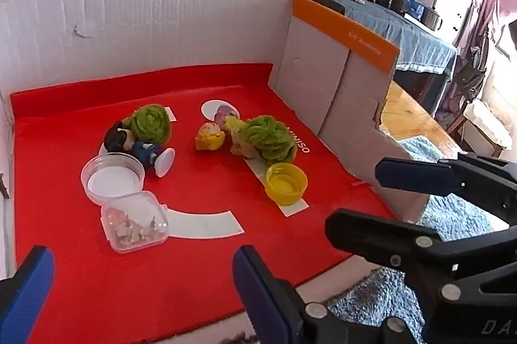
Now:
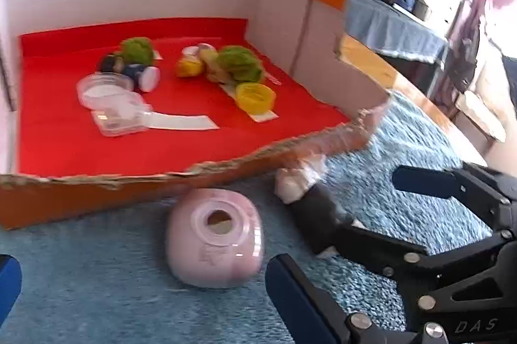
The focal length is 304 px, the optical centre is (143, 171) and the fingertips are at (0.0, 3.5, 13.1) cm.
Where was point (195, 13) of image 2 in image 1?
[213, 59]
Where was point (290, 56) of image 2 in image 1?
[321, 115]
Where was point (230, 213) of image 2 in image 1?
out of view
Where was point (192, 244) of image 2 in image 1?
out of view
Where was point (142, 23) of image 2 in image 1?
[154, 74]
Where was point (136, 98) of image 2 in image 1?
[151, 196]
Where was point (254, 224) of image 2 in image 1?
out of view
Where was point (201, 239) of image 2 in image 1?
out of view
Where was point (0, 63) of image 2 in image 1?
out of view
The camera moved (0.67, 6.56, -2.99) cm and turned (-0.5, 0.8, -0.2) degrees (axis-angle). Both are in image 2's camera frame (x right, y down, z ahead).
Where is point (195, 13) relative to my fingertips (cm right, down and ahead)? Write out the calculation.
Same point in image 1: (213, 59)
Lens distortion: too large to triangulate
Depth ~ 29.4 cm
Right of the camera ~ 5.6 cm
Down from the camera ~ -17.2 cm
From the fingertips = (right, down, depth) - fingertips = (5.6, -17.2, 29.4) - (0.0, 3.5, 13.1) = (5.6, -20.7, 16.3) cm
Is that point where the fingertips would close? no
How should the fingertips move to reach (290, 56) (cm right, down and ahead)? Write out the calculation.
Same point in image 1: (321, 115)
Lens distortion: too large to triangulate
Depth ~ 27.2 cm
Right of the camera ~ 15.2 cm
Down from the camera ~ -11.9 cm
From the fingertips = (right, down, depth) - fingertips = (15.2, -11.9, 27.2) - (0.0, 3.5, 13.1) = (15.2, -15.4, 14.1) cm
Is that point where the fingertips would close? no
